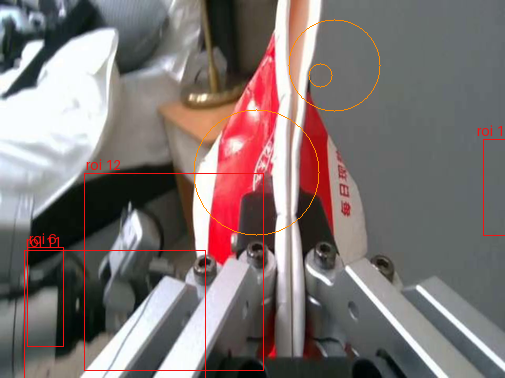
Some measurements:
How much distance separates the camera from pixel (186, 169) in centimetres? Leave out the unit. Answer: 82.3
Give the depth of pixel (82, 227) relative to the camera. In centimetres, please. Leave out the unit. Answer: 83.9
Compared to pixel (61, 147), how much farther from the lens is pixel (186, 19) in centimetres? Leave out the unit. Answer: 18.7
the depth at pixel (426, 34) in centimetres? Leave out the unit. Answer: 44.0
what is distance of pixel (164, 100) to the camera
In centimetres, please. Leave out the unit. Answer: 87.9
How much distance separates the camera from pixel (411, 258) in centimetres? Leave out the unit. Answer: 61.6
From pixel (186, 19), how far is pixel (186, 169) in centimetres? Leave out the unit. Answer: 40.4
